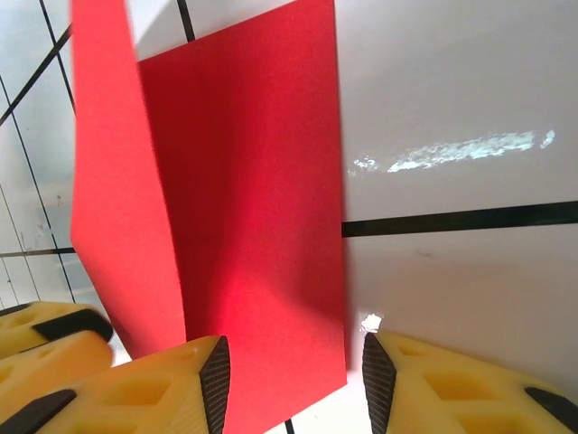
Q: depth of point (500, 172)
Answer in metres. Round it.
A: 0.07 metres
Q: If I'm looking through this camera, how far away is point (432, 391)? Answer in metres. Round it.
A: 0.06 metres
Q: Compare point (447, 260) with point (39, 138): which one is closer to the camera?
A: Point (447, 260)
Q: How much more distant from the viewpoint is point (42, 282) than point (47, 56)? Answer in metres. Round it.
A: 0.12 metres
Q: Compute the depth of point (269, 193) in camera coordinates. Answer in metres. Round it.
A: 0.10 metres
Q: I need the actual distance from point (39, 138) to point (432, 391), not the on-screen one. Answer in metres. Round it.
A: 0.25 metres
